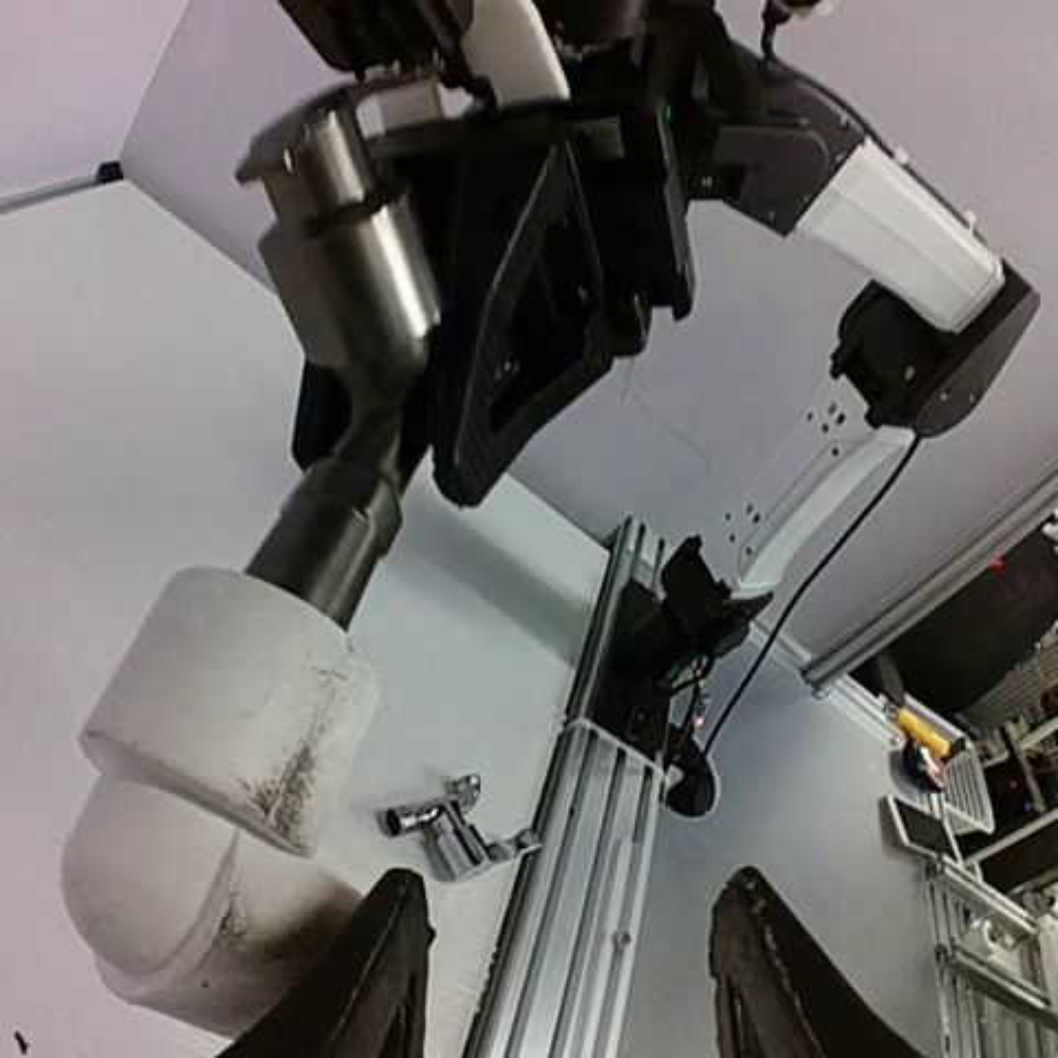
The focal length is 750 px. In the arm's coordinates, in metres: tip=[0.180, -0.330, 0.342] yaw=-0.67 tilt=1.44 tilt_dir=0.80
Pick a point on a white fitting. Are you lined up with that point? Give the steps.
White fitting: at (239, 704)
Spot straight below the gripper: below the image
Offset right in the image ≈ -0.051 m
Offset up in the image ≈ 0.009 m
Image right, in the arm's axes = (cos(yaw), sin(yaw)) = (cos(-0.67), sin(-0.67)) = (0.784, -0.621)
Image up, in the arm's axes = (-sin(yaw), cos(yaw)) = (0.621, 0.784)
Move = offset right × image right + offset up × image up = -0.051 × (0.784, -0.621) + 0.009 × (0.621, 0.784) = (-0.034, 0.039) m
Target = tip + move = (0.180, -0.330) + (-0.034, 0.039) = (0.146, -0.291) m
Distance to move = √((-0.034)² + 0.039²) = 0.052 m
Lined up (within 0.02 m)? 0.052 ≥ 0.02, so no
